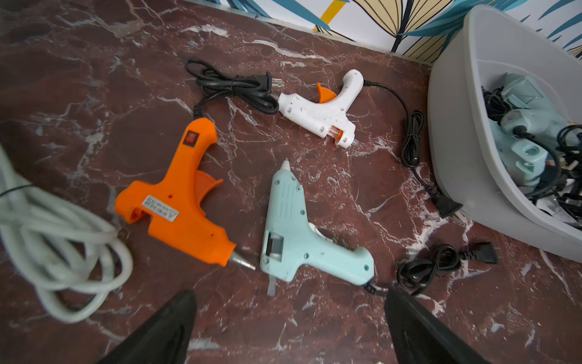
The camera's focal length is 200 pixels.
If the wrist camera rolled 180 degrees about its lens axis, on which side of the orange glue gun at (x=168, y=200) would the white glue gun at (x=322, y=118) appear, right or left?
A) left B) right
A
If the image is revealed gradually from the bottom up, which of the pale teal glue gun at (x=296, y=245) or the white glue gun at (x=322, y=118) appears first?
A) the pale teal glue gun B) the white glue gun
A
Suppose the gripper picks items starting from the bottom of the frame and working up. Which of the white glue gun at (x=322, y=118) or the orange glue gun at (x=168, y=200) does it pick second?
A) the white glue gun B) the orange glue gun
A
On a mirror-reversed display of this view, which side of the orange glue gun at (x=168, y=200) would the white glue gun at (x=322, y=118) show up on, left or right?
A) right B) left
B
